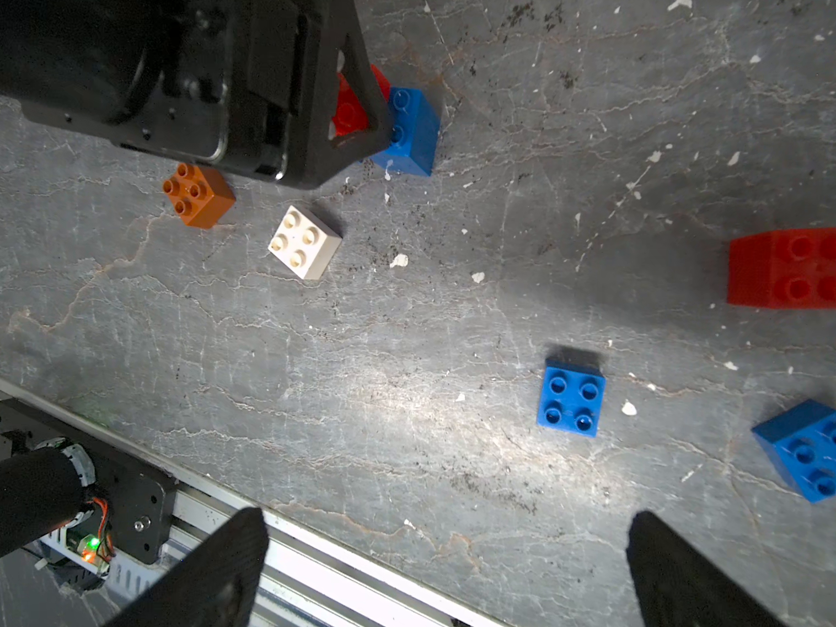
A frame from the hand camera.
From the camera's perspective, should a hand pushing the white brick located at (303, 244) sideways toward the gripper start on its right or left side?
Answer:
left
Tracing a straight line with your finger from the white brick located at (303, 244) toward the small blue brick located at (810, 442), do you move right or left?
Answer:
right
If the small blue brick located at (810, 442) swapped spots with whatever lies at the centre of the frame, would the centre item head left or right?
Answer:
right
